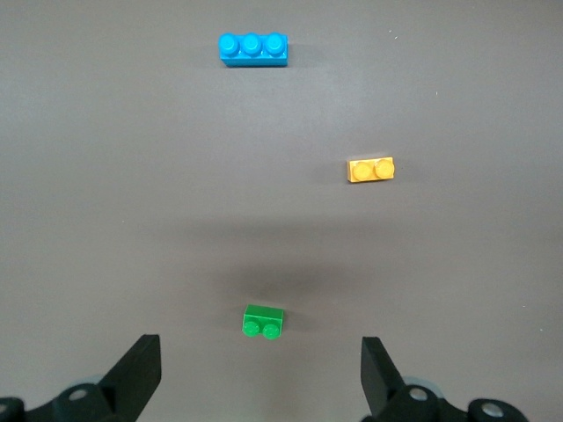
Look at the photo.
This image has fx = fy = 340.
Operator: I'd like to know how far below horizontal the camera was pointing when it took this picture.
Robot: 79°
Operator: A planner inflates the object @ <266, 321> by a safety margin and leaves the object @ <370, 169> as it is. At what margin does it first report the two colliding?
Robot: 24.3 cm
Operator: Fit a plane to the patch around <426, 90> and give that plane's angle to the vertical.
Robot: 90°
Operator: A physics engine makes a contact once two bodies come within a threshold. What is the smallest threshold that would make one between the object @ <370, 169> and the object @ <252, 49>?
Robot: 16.3 cm
